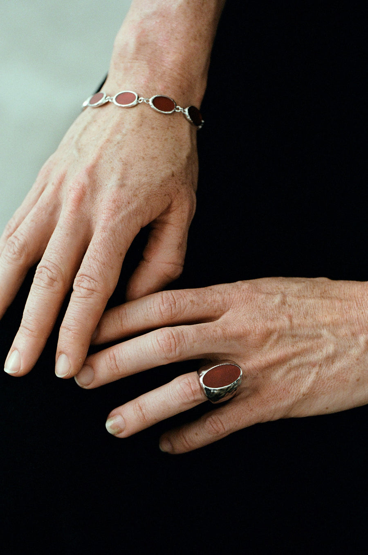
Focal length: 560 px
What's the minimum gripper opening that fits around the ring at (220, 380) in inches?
0.9 inches
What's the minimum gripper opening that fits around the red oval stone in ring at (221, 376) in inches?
0.4 inches
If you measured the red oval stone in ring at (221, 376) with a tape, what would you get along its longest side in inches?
0.8 inches
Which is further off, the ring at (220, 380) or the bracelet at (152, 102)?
the bracelet
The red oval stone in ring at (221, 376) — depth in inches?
10.9 inches
